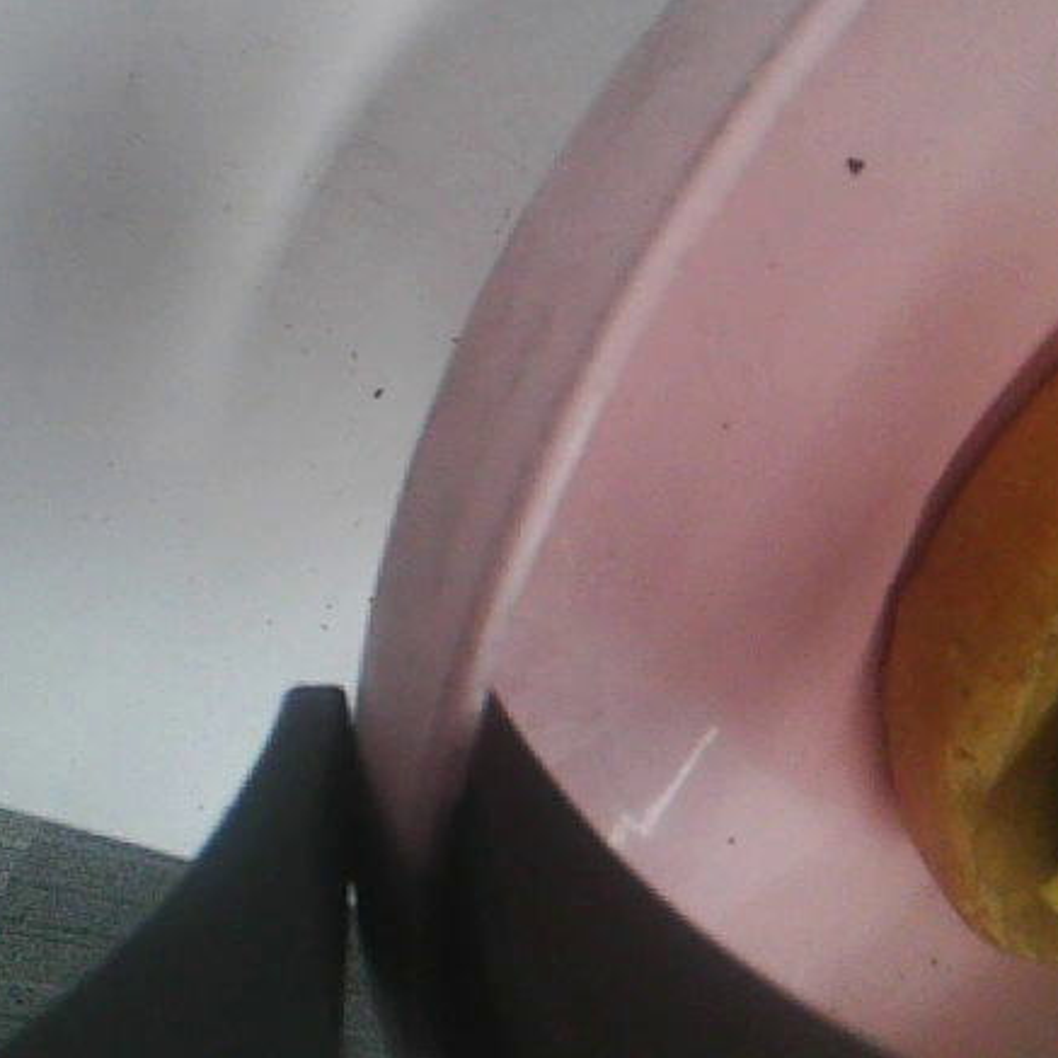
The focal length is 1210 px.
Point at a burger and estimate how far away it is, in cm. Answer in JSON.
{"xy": [1032, 691], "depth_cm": 13.6}
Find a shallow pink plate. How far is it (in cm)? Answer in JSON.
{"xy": [725, 526], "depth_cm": 13.2}
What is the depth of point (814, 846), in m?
0.152
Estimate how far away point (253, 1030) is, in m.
0.063
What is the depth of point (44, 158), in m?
0.174
